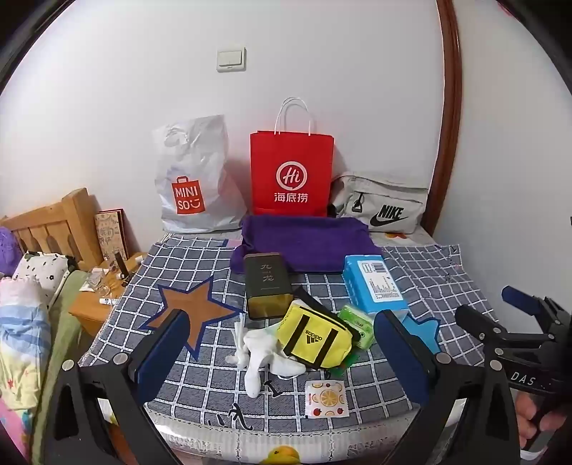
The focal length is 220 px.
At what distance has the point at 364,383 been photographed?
0.280 meters

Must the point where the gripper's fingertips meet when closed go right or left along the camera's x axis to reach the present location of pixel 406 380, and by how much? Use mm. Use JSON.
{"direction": "right", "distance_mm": 51}

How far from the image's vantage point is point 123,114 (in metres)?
0.518

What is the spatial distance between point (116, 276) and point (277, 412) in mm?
769

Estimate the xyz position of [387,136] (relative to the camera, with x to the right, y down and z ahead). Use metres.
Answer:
(0.371, -0.396, 0.640)

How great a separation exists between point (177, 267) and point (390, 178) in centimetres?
69.7

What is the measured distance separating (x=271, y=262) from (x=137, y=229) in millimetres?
692

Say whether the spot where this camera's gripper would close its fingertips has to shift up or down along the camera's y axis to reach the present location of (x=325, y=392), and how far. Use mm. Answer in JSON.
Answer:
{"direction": "down", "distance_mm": 176}

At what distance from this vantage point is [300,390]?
10.86 inches

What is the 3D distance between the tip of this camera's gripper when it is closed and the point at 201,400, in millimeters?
241

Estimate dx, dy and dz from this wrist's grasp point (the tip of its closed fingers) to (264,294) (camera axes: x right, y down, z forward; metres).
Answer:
(-0.029, 0.041, 0.224)

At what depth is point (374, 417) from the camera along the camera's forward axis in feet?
0.741

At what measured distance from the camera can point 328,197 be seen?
2.089ft

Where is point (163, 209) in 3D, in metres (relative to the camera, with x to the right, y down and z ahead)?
(-0.339, -0.112, 0.558)

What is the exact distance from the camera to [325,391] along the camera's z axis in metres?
0.271

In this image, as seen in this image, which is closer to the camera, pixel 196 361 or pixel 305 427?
pixel 305 427

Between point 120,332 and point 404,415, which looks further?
point 120,332

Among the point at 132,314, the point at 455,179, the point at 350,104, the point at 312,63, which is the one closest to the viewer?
the point at 132,314

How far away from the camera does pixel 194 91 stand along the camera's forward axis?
0.523 m

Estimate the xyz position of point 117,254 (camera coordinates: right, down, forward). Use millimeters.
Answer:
(-593, 20, 631)

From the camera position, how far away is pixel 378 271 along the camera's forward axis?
41.9 centimetres

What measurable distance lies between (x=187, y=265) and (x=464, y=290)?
2.389 ft

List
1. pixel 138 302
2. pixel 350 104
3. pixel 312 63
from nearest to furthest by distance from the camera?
1. pixel 138 302
2. pixel 312 63
3. pixel 350 104

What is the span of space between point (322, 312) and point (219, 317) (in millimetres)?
186

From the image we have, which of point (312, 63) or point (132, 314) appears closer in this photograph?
point (132, 314)

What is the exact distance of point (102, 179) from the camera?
0.636 metres

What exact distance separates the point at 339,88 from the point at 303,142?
0.850 feet
